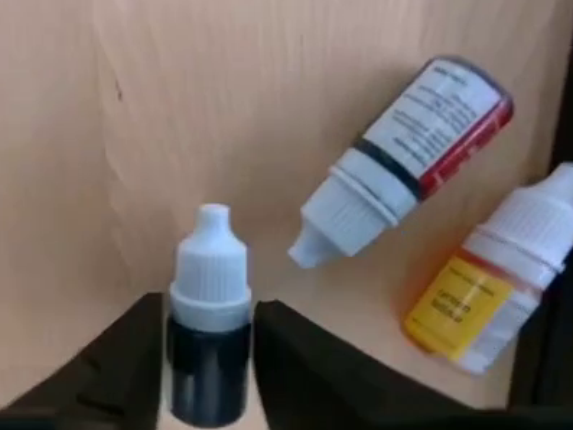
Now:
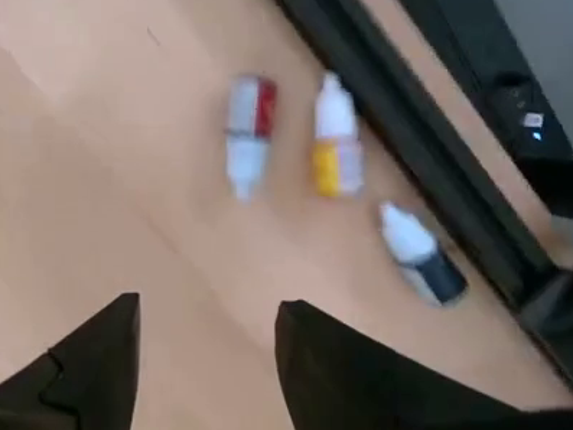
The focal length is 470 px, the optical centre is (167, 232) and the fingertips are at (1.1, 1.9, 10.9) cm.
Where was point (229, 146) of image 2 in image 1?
[337, 169]
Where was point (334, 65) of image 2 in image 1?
out of view
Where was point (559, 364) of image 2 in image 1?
out of view
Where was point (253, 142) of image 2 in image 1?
[403, 190]
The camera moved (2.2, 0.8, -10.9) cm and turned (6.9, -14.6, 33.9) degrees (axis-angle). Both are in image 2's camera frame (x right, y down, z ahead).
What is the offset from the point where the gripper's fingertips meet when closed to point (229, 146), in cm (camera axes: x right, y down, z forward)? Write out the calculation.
Same point in image 1: (337, 169)
Lens distortion: small
With the camera's turn undone = (337, 169) rotated by (-6.9, 14.6, -33.9) degrees = (419, 90)
Disparity in x = 419 - 229 = 190 px
Pixels from centre = 419 - 167 = 252 px
Depth = (focal length * move right - pixels from centre * move ahead) / disparity = (470 * 2.2 - 252 * (-10.9)) / 190 = (1034 - (-2746.8)) / 190 = 3780.8 / 190 = 19.9 cm
Right of the camera = (x - centre x) * depth / focal length = (229 - 167) * 19.9 / 470 = 2.6 cm
Down from the camera = (y - centre y) * depth / focal length = (146 - 232) * 19.9 / 470 = -3.6 cm
Offset = (right, down, depth) - fingertips = (2.6, -3.6, 19.9) - (1.1, 1.9, 10.9) = (1.5, -5.5, 9.0) cm
If I closed now, would that point be between the fingertips? no
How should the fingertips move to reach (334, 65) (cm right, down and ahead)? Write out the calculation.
Same point in image 1: out of view, so can't triangulate
Depth: about 18.5 cm
Right of the camera = (x - centre x) * depth / focal length = (334 - 167) * 18.5 / 470 = 6.6 cm
Down from the camera = (y - centre y) * depth / focal length = (65 - 232) * 18.5 / 470 = -6.6 cm
Offset = (right, down, depth) - fingertips = (6.6, -6.6, 18.5) - (1.1, 1.9, 10.9) = (5.5, -8.5, 7.6) cm
If I closed now, would that point be between the fingertips? no
